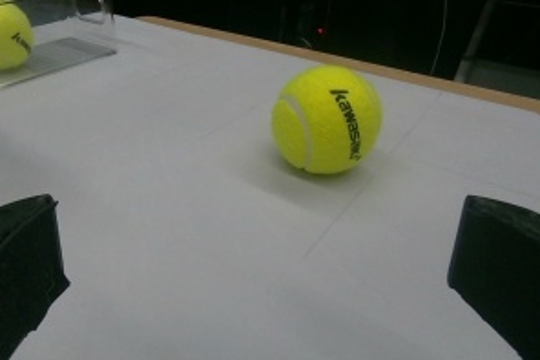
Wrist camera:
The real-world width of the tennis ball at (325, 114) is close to 62 millimetres.
